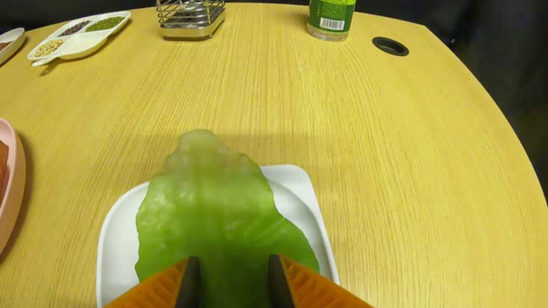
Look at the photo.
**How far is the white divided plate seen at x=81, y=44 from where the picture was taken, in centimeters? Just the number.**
35.4

